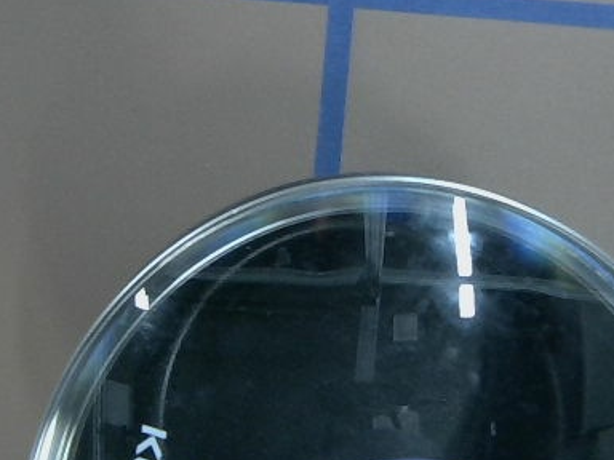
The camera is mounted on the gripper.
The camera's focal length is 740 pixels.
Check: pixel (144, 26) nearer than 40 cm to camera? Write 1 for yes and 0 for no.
1
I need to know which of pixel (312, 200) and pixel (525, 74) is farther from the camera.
pixel (525, 74)
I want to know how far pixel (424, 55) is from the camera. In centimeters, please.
roughly 28.6 cm
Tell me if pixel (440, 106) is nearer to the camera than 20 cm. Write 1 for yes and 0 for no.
0
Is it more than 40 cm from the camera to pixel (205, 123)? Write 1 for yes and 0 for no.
0
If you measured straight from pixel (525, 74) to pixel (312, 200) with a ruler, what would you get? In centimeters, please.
roughly 11.1 cm
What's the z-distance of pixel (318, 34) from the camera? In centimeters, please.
roughly 28.7 cm
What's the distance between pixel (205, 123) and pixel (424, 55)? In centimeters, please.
roughly 9.0 cm
